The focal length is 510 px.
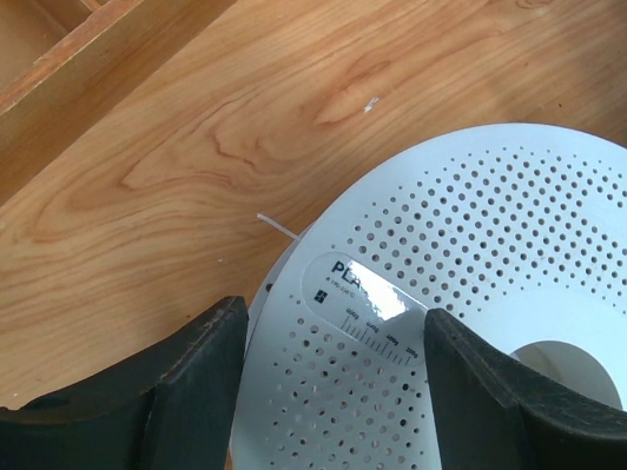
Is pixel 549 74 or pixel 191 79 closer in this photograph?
pixel 191 79

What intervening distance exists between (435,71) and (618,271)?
0.125 m

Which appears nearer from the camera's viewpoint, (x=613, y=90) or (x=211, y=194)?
(x=211, y=194)

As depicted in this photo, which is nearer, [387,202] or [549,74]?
[387,202]

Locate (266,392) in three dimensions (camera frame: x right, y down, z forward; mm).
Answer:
(-13, 44, 140)

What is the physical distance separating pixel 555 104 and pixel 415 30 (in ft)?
0.262

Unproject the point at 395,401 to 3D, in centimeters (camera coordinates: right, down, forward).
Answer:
(2.4, 4.9, 14.6)

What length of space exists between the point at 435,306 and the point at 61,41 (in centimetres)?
14.1

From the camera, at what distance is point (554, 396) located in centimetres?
8.2

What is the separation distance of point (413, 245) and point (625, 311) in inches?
3.11

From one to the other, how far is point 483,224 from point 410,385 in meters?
0.056

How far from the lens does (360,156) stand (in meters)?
0.227

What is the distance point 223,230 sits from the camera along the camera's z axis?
8.31 inches

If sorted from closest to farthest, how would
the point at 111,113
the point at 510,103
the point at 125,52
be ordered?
the point at 125,52
the point at 111,113
the point at 510,103

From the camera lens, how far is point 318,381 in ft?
0.468

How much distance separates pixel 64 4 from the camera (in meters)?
0.182

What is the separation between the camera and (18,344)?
0.191m

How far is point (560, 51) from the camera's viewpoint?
0.256 meters

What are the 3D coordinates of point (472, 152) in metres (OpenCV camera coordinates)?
(0.051, -0.027, 0.163)

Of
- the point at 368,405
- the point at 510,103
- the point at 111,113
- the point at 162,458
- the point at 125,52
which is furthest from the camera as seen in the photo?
the point at 510,103

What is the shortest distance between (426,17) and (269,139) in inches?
3.91

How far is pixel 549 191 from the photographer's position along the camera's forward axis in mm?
166

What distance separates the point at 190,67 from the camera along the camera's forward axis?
0.717ft
